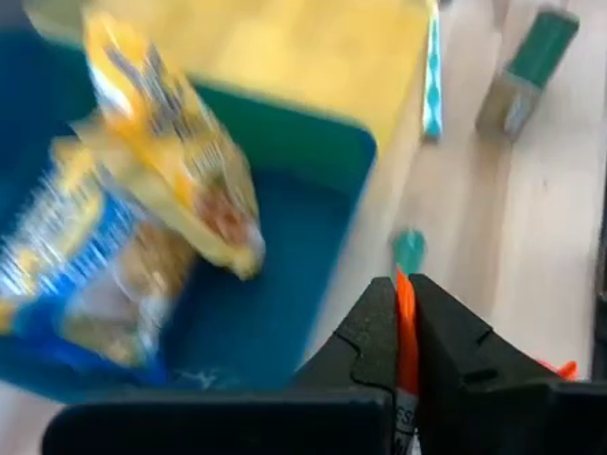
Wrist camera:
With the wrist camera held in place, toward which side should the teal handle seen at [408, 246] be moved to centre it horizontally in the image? Left
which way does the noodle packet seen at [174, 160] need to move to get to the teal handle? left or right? Right
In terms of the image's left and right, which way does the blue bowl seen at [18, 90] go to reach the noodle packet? Right
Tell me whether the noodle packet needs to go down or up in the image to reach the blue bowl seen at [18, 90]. Up
